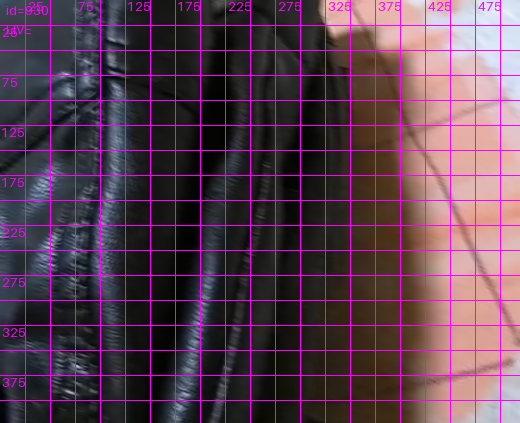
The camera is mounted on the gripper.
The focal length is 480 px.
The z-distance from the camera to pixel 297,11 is 0.146 meters.
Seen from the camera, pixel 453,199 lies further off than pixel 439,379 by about 0.023 meters.
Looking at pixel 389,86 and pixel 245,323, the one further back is pixel 389,86.
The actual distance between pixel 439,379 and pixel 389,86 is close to 0.105 meters.
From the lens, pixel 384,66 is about 0.177 meters away.
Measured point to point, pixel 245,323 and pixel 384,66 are 0.126 meters apart.
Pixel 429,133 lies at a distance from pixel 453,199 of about 0.027 meters.
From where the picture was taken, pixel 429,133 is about 0.153 meters away.
